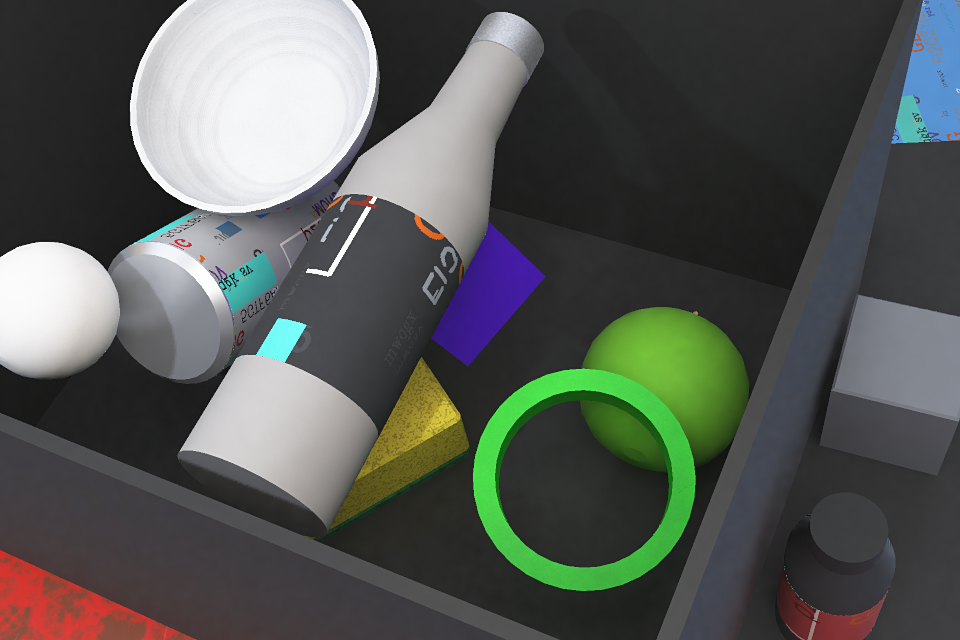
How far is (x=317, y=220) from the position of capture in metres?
0.558

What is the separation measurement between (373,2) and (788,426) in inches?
11.88

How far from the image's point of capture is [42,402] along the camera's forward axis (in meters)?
0.664

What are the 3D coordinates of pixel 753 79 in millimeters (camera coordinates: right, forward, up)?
(123, 533, 108)

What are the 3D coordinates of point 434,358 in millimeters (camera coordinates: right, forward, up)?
(-25, 653, -21)

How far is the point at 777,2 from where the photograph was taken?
492mm

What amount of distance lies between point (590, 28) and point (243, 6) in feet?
0.529

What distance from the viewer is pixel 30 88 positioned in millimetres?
588

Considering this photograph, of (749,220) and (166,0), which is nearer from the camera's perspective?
(749,220)

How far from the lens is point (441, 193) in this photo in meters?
0.451

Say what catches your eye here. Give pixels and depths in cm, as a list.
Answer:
- can [206,285]: 48.9 cm
- cube [896,385]: 54.6 cm

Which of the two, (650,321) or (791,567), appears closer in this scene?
(791,567)

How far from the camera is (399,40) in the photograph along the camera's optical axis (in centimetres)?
61.9

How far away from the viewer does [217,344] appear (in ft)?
1.632

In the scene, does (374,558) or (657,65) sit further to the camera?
(374,558)

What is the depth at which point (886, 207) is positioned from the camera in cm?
67.3

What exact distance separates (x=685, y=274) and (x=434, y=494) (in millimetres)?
188

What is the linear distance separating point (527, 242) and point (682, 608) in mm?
378
